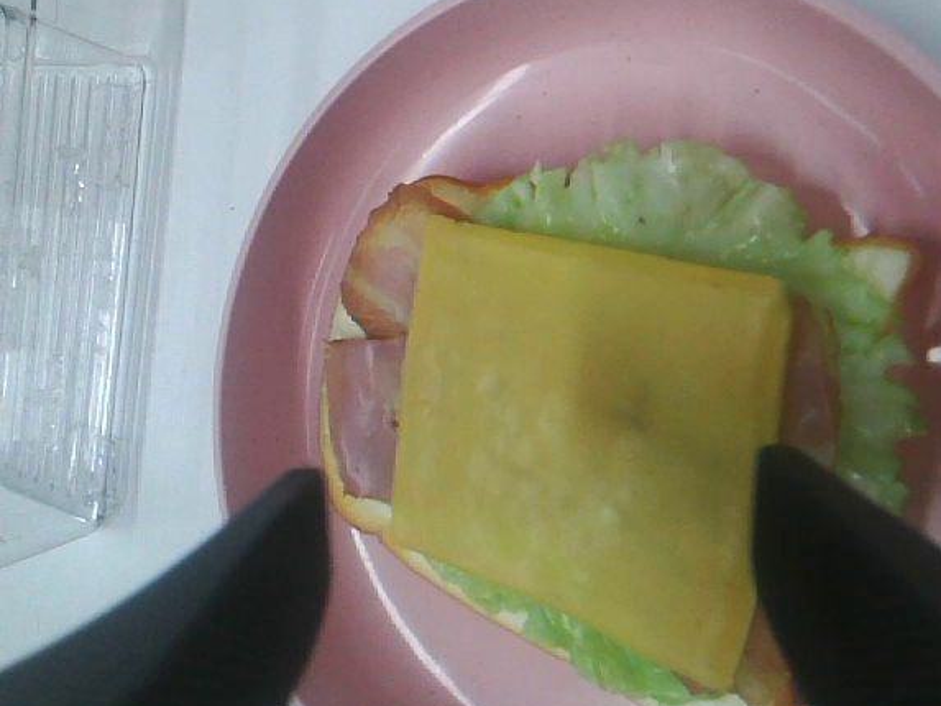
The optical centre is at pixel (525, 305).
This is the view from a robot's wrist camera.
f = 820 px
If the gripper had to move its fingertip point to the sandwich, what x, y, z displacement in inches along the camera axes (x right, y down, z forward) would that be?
(0.3, -0.9, 1.7)
